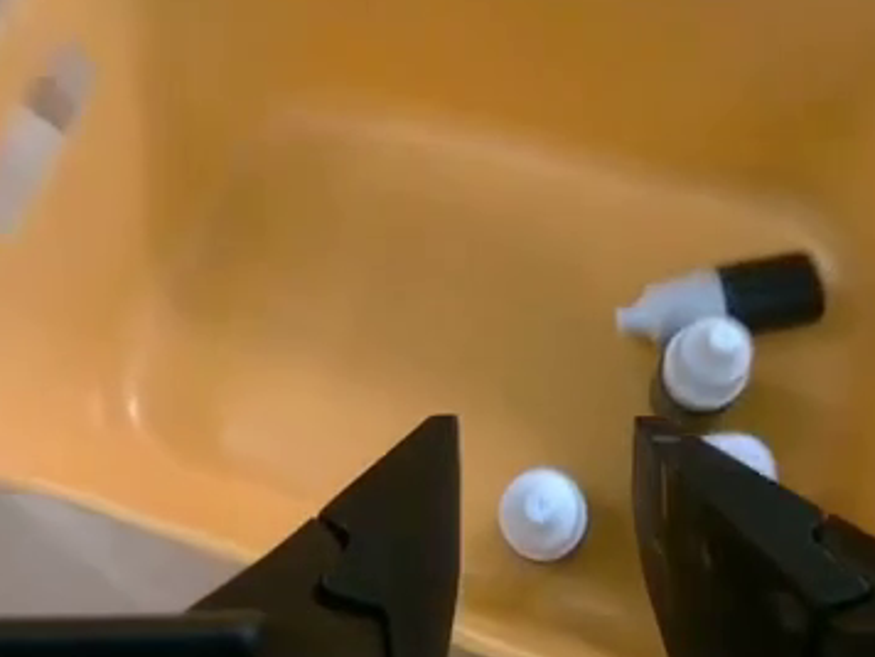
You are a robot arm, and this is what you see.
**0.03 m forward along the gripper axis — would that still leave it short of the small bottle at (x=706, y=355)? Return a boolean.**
true

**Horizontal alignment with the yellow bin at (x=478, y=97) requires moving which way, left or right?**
left

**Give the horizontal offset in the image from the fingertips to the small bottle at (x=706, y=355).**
right 3.6 cm

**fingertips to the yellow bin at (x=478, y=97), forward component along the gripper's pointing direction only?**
~12.8 cm

